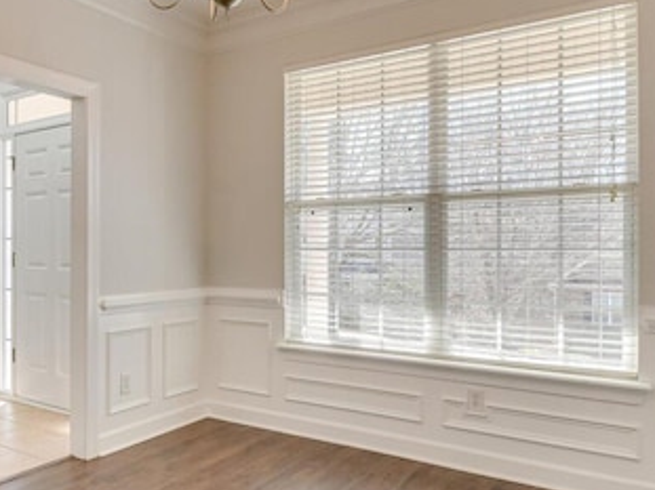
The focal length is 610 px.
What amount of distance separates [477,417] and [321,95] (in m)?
2.17

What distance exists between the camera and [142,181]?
390 cm

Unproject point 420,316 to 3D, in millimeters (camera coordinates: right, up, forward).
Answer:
(512, -423, 3860)

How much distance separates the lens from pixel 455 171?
3741 mm

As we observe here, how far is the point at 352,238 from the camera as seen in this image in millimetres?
4037

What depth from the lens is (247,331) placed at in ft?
14.3

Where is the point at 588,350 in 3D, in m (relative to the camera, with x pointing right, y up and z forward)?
(1.28, -0.53, 3.49)

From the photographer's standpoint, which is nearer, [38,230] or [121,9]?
[121,9]

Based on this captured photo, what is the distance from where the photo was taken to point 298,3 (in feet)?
13.3

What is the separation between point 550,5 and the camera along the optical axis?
3501 millimetres

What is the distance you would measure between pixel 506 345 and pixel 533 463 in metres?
0.62

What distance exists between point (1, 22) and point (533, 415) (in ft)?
11.5

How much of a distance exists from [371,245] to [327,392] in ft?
3.29

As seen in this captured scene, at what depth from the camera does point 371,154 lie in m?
3.97

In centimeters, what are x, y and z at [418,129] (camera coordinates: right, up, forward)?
(50, 70, 384)

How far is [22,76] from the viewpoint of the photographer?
3019mm

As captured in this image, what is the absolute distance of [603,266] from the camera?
3.45 meters

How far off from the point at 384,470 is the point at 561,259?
1489 millimetres

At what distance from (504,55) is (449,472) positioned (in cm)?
233

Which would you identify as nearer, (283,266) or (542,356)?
(542,356)
